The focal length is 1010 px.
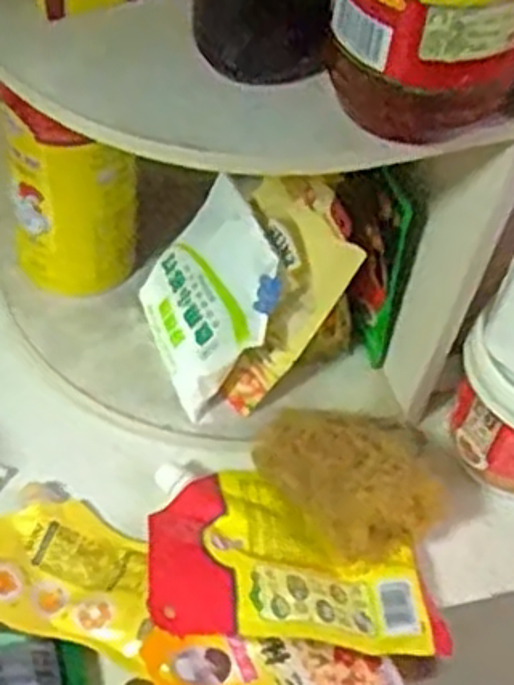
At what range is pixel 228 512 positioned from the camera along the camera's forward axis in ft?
2.294

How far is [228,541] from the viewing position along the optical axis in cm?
66.9

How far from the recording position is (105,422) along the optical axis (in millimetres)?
741

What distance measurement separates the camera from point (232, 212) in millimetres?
735

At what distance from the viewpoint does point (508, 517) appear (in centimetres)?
73.4

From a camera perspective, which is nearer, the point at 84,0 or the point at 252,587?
the point at 84,0

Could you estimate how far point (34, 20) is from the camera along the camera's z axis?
0.560m

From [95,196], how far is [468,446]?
12.71 inches

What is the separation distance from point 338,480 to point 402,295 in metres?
0.137

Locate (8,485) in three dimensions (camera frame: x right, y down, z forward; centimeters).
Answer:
(-17.8, 10.3, 70.6)

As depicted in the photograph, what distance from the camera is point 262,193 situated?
2.435 ft

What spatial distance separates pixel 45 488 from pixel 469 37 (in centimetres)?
42.3

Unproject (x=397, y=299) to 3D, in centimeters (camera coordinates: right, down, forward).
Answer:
(9.6, -2.9, 71.8)

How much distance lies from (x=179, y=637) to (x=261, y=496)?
135 mm

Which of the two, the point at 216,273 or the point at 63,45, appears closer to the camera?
the point at 63,45

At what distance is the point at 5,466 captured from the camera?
2.345 feet

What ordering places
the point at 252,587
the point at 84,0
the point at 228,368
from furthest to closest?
the point at 228,368, the point at 252,587, the point at 84,0

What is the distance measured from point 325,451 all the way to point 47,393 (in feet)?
0.708

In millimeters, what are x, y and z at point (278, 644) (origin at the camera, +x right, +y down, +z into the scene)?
(13, 190, 632)

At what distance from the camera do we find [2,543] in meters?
0.660

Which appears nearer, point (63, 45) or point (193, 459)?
point (63, 45)

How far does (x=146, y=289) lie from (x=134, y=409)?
94 mm

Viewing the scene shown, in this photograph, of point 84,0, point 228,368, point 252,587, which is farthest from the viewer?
point 228,368
